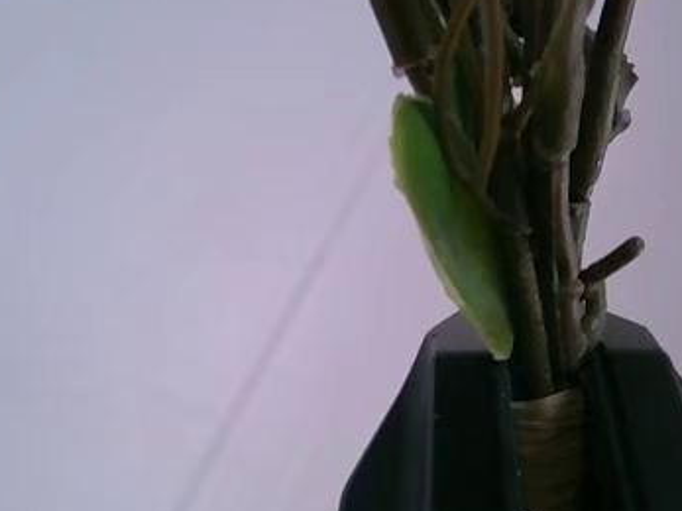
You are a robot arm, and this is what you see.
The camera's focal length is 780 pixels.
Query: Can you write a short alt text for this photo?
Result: A bundle of plant stems with one green leaf is held by a dark gripper in front of a pale background.
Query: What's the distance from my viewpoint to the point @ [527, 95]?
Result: approximately 7.1 cm
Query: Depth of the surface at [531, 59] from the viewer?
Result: approximately 7.1 cm
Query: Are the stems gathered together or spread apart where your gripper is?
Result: They are gathered tightly together in a bundle there.
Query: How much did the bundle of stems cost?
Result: Can't tell from the photo.
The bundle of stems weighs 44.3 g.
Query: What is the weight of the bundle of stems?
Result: 44.3 g
